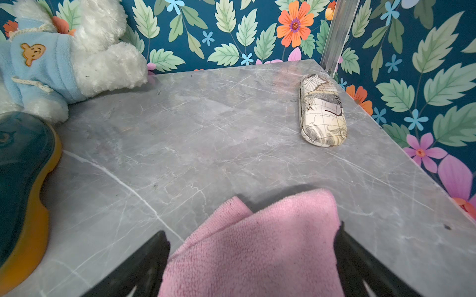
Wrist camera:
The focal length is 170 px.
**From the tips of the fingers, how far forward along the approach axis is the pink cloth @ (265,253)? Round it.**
approximately 2 centimetres

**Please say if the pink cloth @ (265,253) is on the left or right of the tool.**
right

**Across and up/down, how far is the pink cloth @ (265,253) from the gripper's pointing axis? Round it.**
right by 2 centimetres / down by 4 centimetres

